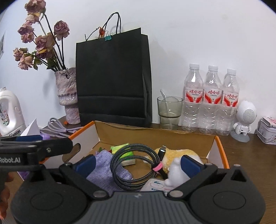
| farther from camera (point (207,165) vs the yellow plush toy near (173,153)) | The yellow plush toy near (173,153) |
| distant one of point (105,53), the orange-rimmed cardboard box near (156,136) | Point (105,53) |
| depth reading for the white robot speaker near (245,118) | 12.4 inches |
